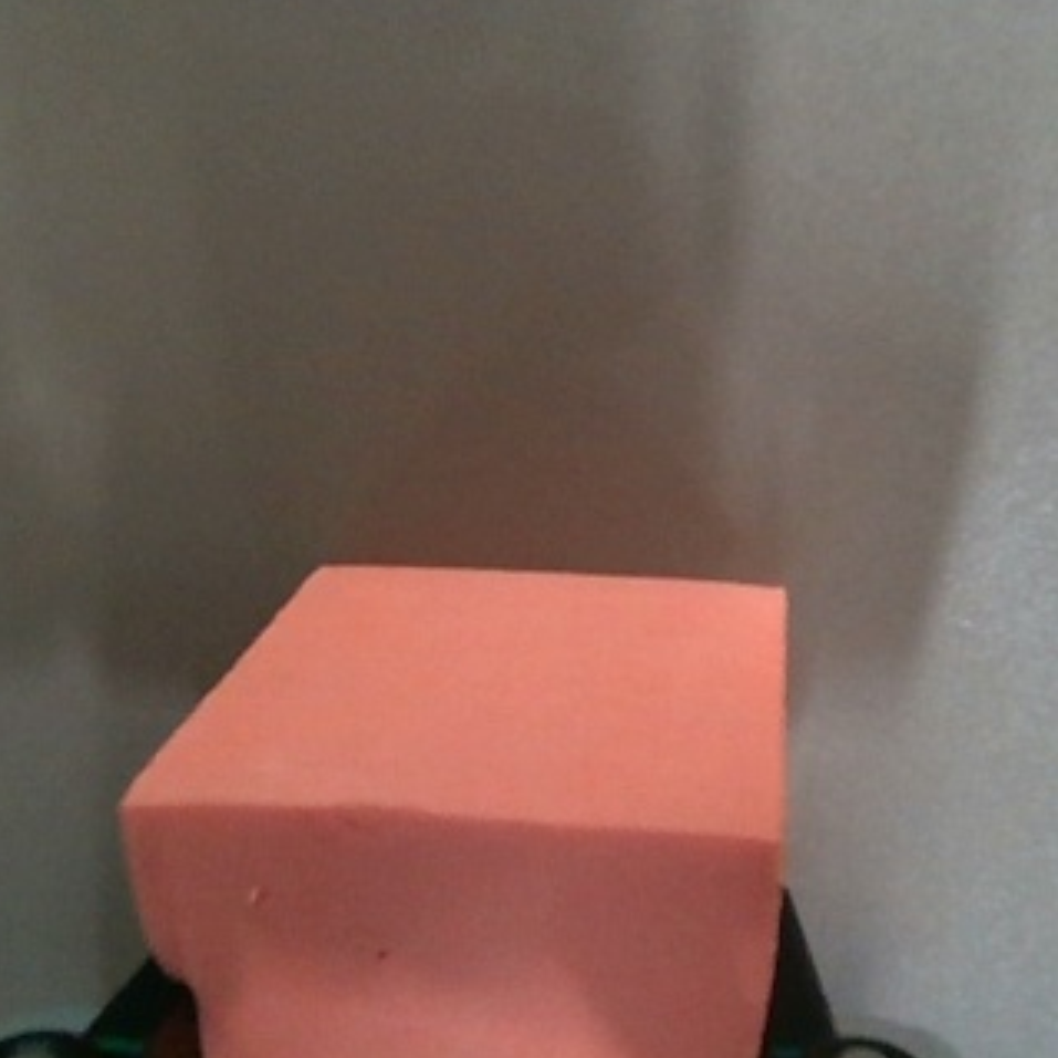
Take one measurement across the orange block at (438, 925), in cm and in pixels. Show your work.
Real size ≈ 5.7 cm
Edges: (144, 925), (774, 925)
Size in the image = 774 - 144 = 630 px
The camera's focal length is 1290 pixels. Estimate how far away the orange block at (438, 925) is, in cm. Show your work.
Depth = focal length × real size / size in the image = 1290 × 5.7 / 630 = 11.7 cm
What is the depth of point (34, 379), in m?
0.169
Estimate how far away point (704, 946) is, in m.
0.108
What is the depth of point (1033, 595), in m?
0.158
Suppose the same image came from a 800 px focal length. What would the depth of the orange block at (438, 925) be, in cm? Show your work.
Depth = focal length × real size / size in the image = 800 × 5.7 / 630 = 7.2 cm
